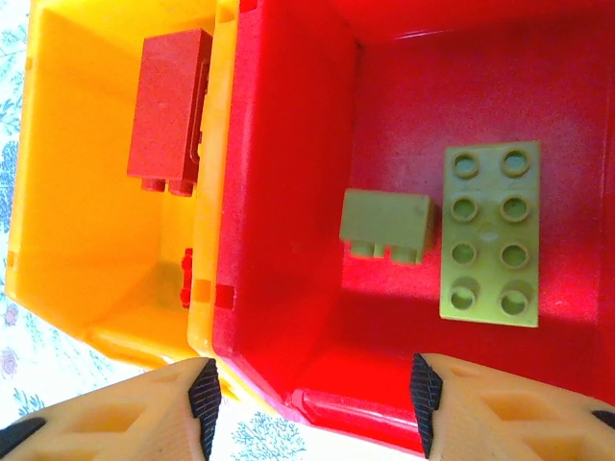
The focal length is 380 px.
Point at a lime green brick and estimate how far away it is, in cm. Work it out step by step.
Position in the image: (492, 181)
Endpoints: (489, 321), (491, 145)
Apparent span = sqrt((491 - 489)**2 + (321 - 145)**2) = 176 px
Physical span ~ 6.2 cm
Depth = focal length * physical span / apparent span = 380 * 6.2 / 176 = 13.4 cm
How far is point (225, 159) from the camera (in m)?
0.113
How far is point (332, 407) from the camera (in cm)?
13.1
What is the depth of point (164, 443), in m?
0.062
